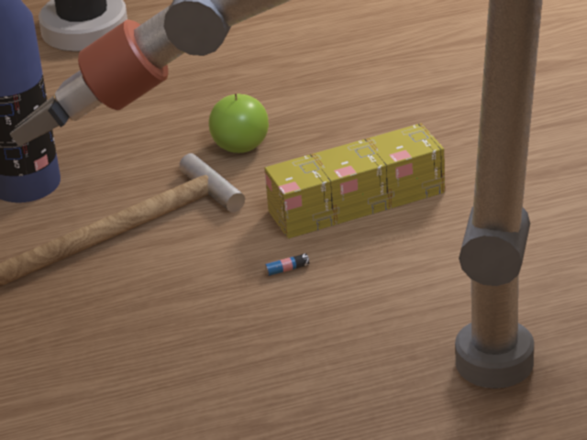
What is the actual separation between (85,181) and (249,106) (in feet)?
0.739

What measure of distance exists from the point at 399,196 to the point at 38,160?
44.4 cm

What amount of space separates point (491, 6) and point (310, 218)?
0.533m

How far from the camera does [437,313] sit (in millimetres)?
1950

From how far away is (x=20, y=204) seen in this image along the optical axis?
7.126ft

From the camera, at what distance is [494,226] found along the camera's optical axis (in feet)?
5.696

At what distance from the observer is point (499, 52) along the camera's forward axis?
1620 mm

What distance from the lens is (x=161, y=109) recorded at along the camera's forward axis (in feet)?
7.644

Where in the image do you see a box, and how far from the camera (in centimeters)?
[355, 180], 206.9 centimeters

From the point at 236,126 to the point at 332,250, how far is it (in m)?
0.233

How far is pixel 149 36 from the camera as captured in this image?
1.760 m

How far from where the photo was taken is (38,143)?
2.139 metres

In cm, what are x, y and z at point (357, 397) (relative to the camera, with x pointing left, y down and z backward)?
(-6.7, 18.6, -184.6)

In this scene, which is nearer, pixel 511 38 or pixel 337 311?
pixel 511 38

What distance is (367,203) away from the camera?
2.095m

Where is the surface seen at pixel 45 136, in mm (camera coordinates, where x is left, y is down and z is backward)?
(303, -102, -2146)

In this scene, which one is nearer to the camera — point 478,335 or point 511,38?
point 511,38

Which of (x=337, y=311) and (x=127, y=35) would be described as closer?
(x=127, y=35)
